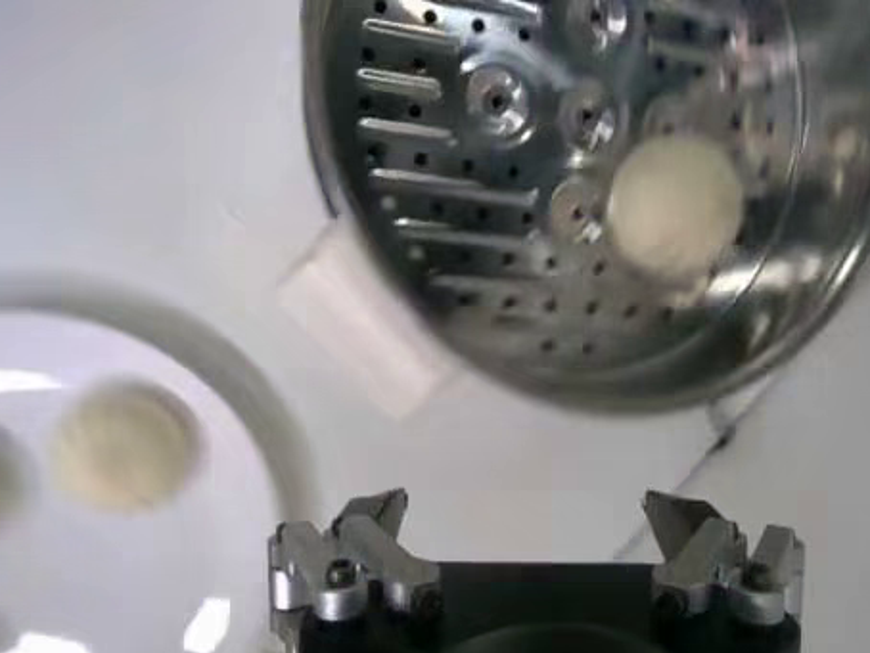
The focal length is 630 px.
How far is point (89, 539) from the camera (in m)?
0.421
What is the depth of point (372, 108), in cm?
31.1
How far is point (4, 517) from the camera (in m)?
0.405
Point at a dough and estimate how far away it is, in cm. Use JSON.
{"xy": [127, 447], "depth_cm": 41.9}
